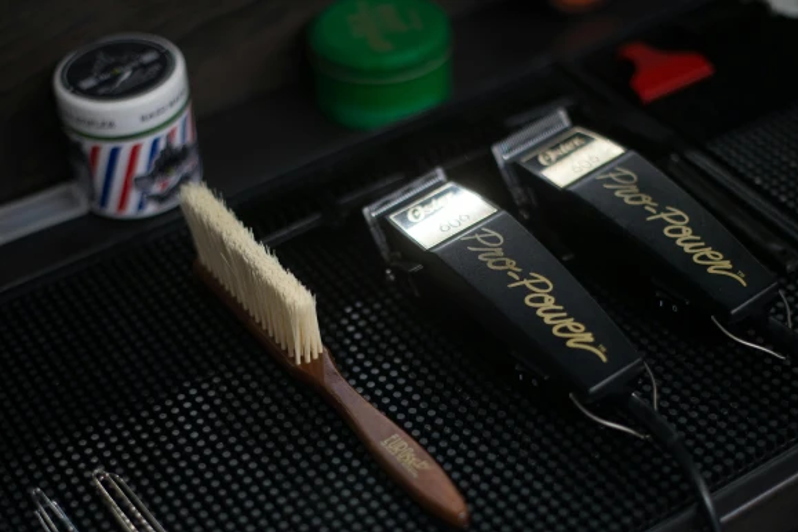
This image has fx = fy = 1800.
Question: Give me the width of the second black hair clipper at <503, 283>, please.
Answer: 4.6 cm

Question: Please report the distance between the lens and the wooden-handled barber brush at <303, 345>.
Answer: 84.8 cm

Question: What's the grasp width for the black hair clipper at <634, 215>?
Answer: 4.4 cm

